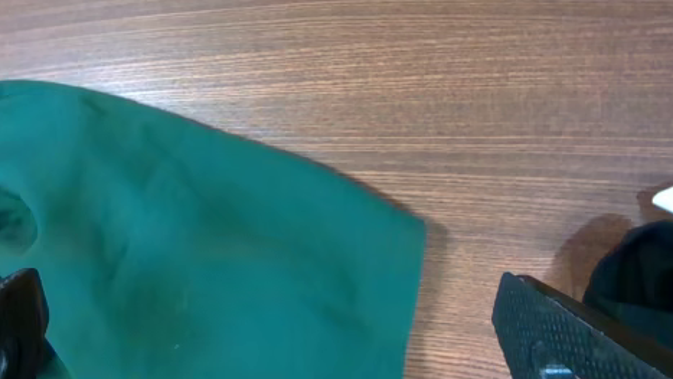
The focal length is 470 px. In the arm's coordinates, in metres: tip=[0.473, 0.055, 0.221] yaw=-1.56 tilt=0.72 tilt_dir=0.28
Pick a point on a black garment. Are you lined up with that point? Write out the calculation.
Black garment: pixel (667, 283)
Spot straight below the gripper: (360, 262)
Gap right in the picture ≈ 0.155 m
Gap up in the picture ≈ -0.008 m
Picture right, in the arm's axes = (cos(yaw), sin(yaw)) = (cos(-1.56), sin(-1.56)) = (0.011, -1.000)
Picture up, in the arm's axes = (-sin(yaw), cos(yaw)) = (1.000, 0.011)
Move = gap right × picture right + gap up × picture up = 0.155 × (0.011, -1.000) + (-0.008) × (1.000, 0.011) = (-0.006, -0.155) m
Goal = tip + move = (0.473, 0.055) + (-0.006, -0.155) = (0.467, -0.100) m
Length of the move = √((-0.006)² + (-0.155)²) = 0.155 m
Lined up (within 0.02 m)? 0.155 ≥ 0.02, so no
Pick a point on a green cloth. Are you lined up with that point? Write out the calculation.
Green cloth: pixel (225, 262)
Spot straight below the gripper: (360, 262)
Gap right in the picture ≈ -0.093 m
Gap up in the picture ≈ -0.002 m
Picture right, in the arm's axes = (cos(yaw), sin(yaw)) = (cos(-1.56), sin(-1.56)) = (0.011, -1.000)
Picture up, in the arm's axes = (-sin(yaw), cos(yaw)) = (1.000, 0.011)
Move = gap right × picture right + gap up × picture up = -0.093 × (0.011, -1.000) + (-0.002) × (1.000, 0.011) = (-0.003, 0.093) m
Goal = tip + move = (0.473, 0.055) + (-0.003, 0.093) = (0.470, 0.148) m
Length of the move = √((-0.003)² + 0.093²) = 0.093 m
Lined up (within 0.02 m)? 0.093 ≥ 0.02, so no
